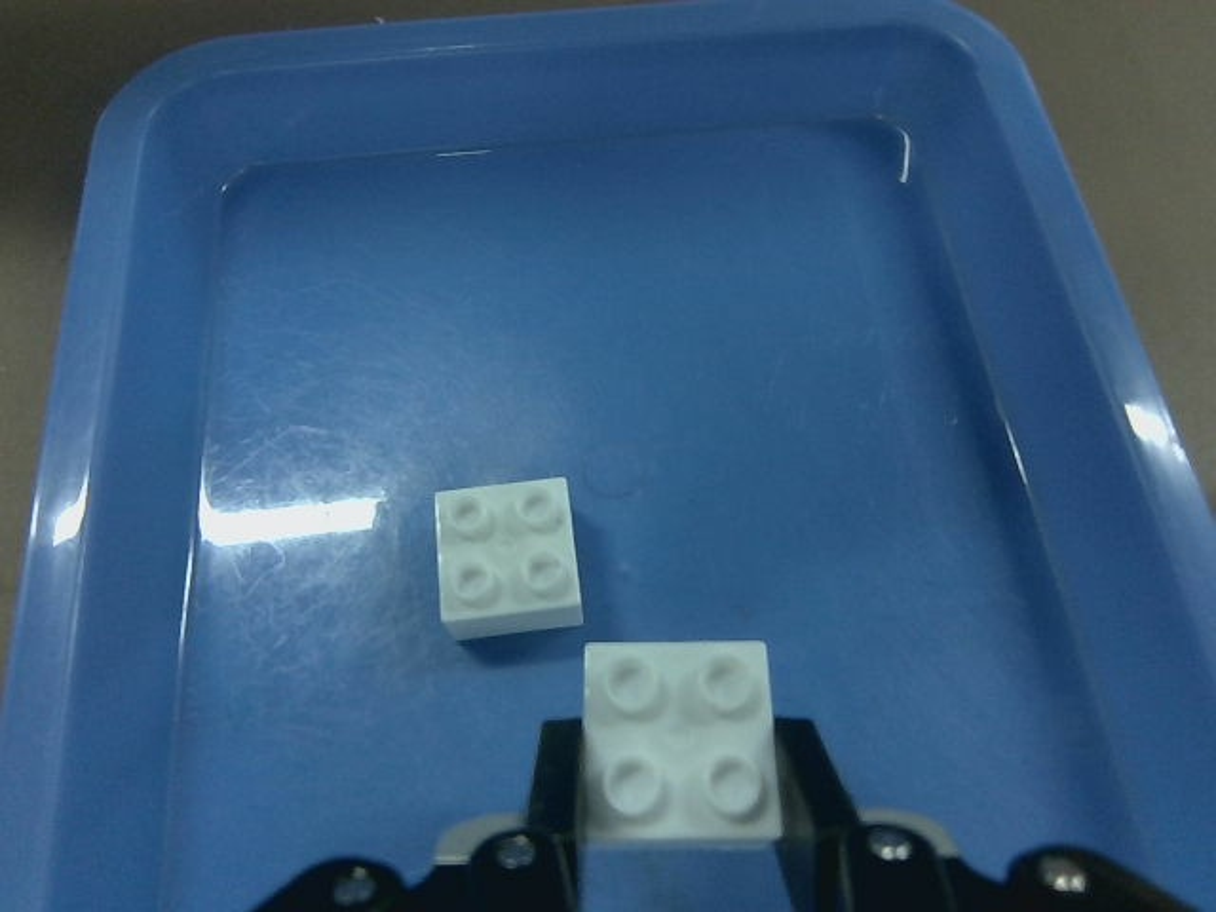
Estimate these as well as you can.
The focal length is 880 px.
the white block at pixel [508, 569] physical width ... 31 mm.
